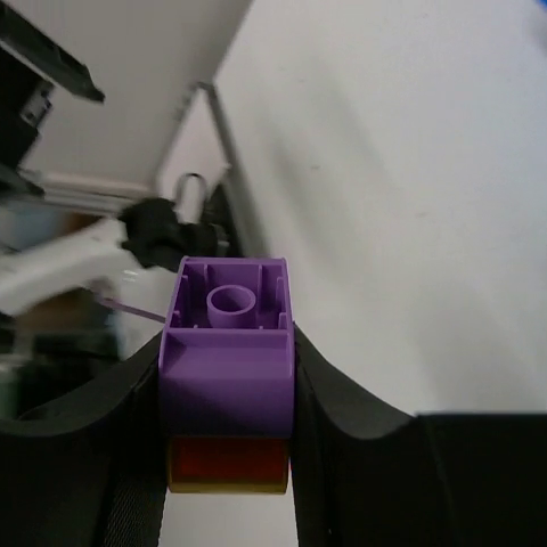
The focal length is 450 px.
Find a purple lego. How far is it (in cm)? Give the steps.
Pixel: (227, 344)
Edge pixels: (161, 346), (293, 348)
Apparent size = sqrt((293 - 161)**2 + (348 - 346)**2) = 132 px
Actual size ~ 3.2 cm
Distance from the camera = focal length * actual size / apparent size = 450 * 3.2 / 132 = 10.9 cm
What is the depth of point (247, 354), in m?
0.107
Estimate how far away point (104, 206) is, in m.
0.927
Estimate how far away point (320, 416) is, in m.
0.073
